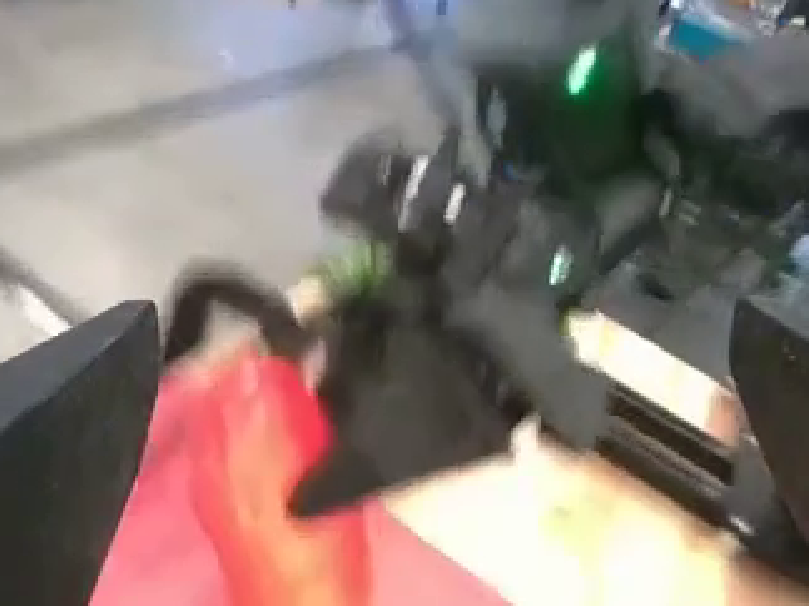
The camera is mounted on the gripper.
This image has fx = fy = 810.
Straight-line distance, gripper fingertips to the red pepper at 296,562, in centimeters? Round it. 22 centimeters
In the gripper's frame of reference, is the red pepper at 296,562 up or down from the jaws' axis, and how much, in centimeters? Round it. 17 centimeters down
